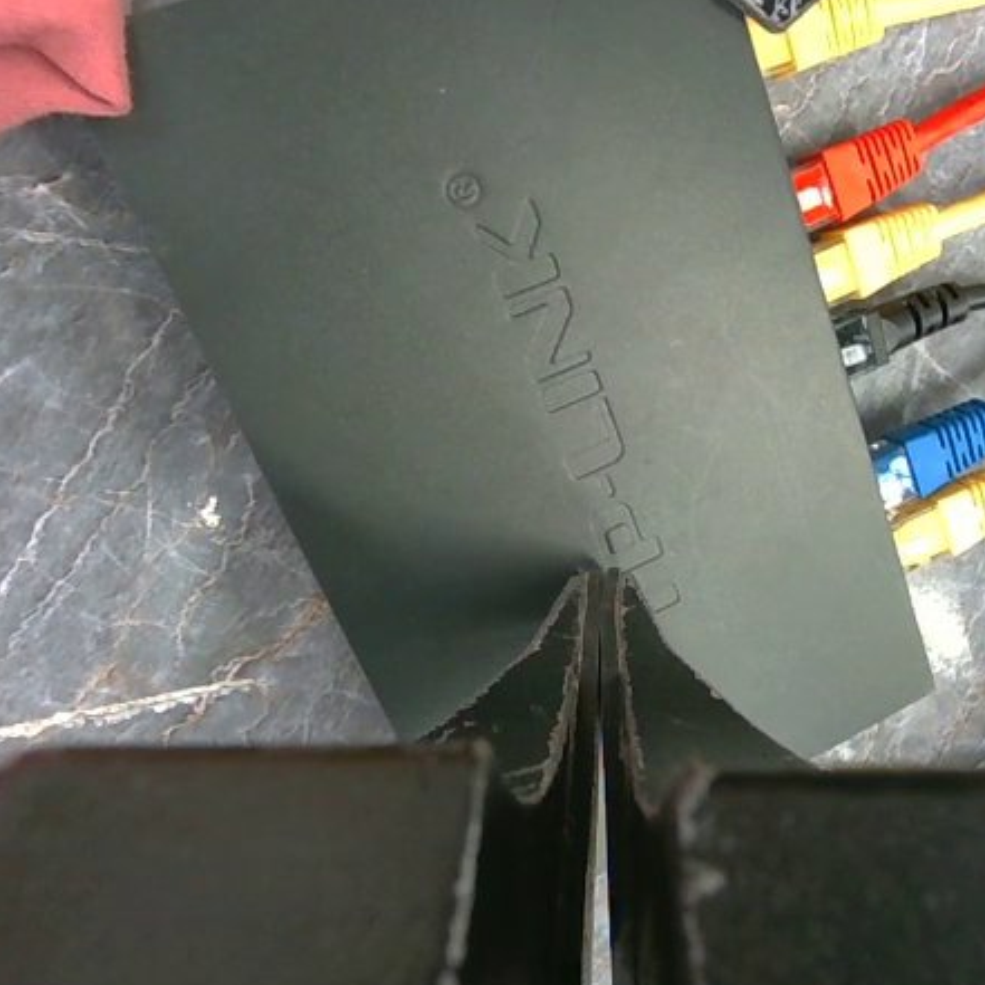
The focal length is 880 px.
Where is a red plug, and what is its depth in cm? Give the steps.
Pixel: (858, 170)
Edges: (845, 140), (871, 204)
Apparent size = √((871 - 845)² + (204 - 140)²) = 69 px
Real size ≈ 1.3 cm
Depth = focal length × real size / apparent size = 880 × 1.3 / 69 = 16.6 cm
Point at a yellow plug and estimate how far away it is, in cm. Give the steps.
Pixel: (939, 526)
Edges: (950, 485), (977, 544)
Apparent size = √((977 - 950)² + (544 - 485)²) = 65 px
Real size ≈ 1.4 cm
Depth = focal length × real size / apparent size = 880 × 1.4 / 65 = 19.0 cm
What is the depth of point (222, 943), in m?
0.030
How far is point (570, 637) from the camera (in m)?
0.114
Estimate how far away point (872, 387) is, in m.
0.191
